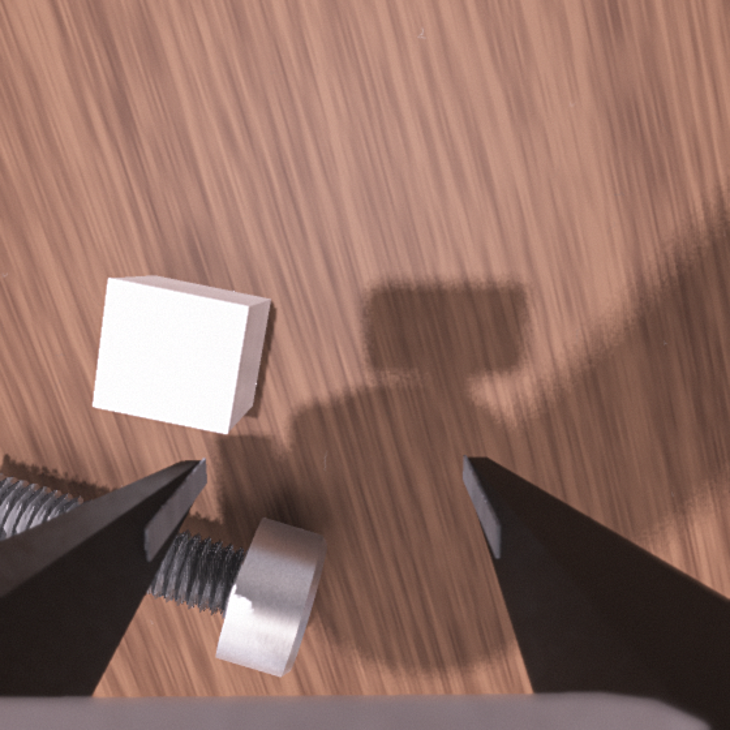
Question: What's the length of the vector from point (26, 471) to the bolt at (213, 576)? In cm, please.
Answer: 7.2

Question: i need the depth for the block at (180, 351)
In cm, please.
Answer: 14.4

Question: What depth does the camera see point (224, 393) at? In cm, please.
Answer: 14.5

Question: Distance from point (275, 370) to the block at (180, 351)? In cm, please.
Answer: 3.6

